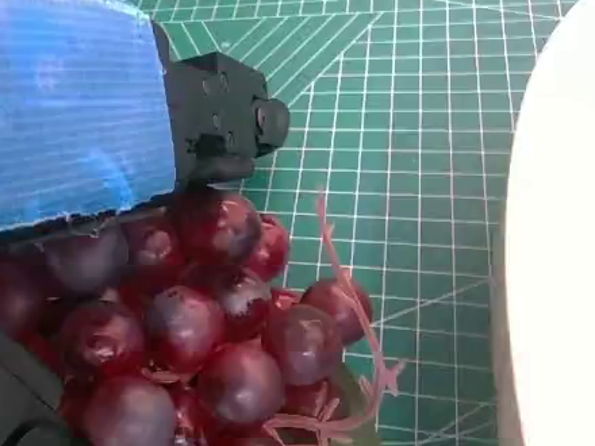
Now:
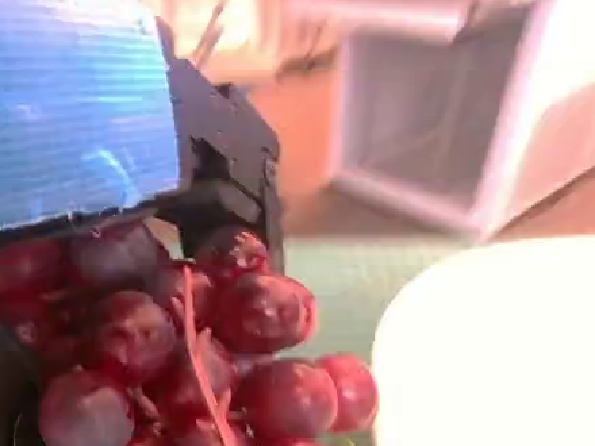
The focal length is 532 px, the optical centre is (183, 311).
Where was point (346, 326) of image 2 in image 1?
[461, 83]
